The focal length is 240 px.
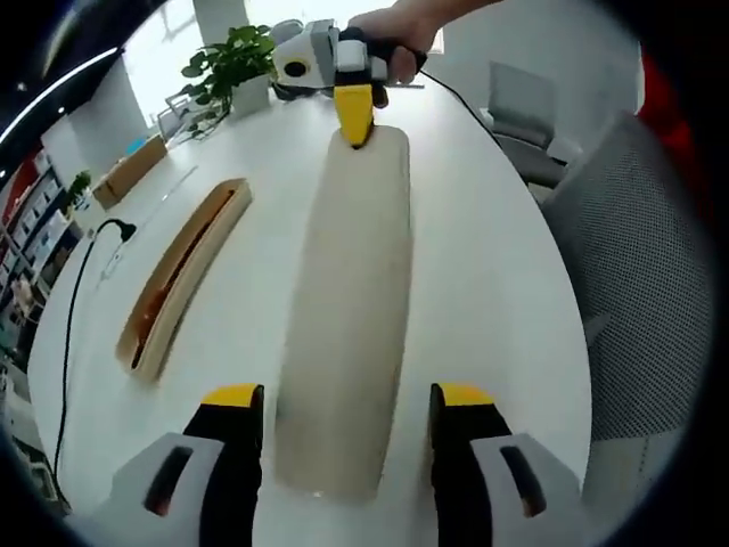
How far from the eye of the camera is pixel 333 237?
12.2 centimetres

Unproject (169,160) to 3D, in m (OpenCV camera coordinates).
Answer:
(-0.596, -0.367, 0.522)

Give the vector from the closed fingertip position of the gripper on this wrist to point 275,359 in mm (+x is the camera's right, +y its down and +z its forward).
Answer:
(-50, 3, 17)

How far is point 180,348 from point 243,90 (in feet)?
2.719

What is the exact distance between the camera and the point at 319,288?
4.25 inches

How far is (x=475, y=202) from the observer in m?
0.211

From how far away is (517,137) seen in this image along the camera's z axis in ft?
3.479

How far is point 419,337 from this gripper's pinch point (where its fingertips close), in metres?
0.046

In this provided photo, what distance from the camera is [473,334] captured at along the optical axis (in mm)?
137

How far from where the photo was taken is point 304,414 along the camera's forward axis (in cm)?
9.2

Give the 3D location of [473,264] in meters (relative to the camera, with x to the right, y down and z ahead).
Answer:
(0.087, -0.008, 0.167)

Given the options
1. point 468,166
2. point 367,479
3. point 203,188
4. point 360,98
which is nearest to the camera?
point 367,479

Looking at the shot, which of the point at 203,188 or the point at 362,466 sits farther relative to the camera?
the point at 203,188

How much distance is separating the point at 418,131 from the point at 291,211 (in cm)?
25.6

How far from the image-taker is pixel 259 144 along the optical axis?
379mm

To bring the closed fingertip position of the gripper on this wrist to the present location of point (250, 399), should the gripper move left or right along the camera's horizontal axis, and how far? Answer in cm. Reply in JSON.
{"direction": "left", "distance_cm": 4.5}

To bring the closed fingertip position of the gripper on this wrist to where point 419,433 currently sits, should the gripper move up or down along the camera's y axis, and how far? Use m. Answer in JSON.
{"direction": "down", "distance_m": 0.034}

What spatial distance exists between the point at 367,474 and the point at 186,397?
135mm

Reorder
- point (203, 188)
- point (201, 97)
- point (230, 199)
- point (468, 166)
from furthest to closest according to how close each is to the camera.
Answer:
point (201, 97)
point (203, 188)
point (468, 166)
point (230, 199)

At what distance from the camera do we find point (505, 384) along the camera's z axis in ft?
0.375

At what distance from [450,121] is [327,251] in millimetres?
418

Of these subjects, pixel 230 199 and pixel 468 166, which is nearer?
pixel 230 199

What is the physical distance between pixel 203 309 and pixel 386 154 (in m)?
0.183

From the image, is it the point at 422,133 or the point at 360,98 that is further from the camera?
the point at 422,133

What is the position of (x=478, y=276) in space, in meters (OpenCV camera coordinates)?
(0.089, 0.000, 0.161)

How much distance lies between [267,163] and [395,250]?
289mm

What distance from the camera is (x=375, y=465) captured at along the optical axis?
88 mm
